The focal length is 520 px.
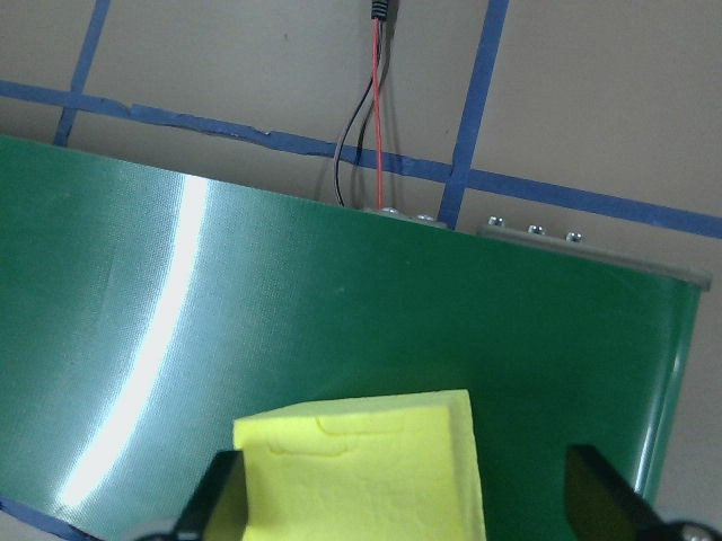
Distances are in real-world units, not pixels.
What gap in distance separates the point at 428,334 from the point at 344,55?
0.172m

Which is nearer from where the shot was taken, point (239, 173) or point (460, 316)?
point (460, 316)

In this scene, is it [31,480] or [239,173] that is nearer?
[31,480]

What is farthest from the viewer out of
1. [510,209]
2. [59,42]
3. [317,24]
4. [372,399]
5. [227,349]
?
[59,42]

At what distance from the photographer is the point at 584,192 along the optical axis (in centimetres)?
25.3

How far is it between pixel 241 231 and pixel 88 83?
7.34 inches

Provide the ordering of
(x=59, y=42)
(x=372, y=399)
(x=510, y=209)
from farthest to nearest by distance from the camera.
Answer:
(x=59, y=42)
(x=510, y=209)
(x=372, y=399)

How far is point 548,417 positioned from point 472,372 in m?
0.030

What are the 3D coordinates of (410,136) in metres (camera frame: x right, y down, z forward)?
(0.023, -0.070, 0.273)

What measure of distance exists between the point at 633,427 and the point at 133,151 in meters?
0.287

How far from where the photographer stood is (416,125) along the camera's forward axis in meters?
0.272

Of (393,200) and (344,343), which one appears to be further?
(393,200)

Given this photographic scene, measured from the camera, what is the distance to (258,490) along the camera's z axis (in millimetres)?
139

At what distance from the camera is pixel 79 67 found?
31.7 cm

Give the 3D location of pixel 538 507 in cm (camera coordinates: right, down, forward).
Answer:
(6.0, 8.2, 17.9)

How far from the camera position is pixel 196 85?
30.0 cm

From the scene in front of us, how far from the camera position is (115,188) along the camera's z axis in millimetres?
221

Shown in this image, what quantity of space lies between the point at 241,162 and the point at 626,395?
0.717 ft

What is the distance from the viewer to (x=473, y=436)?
169 millimetres

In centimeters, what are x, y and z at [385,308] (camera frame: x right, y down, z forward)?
(0.7, 1.4, 19.3)

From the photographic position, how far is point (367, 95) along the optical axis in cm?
27.9

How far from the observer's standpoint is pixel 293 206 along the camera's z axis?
20.4 cm

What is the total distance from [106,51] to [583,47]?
272 millimetres
